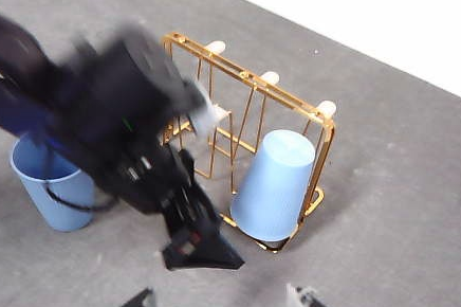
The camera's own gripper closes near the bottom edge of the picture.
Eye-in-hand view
Estimate the camera's range to the ribbed blue plastic cup at pixel (266,204). Give it in m. Number only.
Answer: 0.510
In which lateral direction, left or right, does the ribbed blue plastic cup at pixel (266,204) sit relative to the gripper?
Answer: right
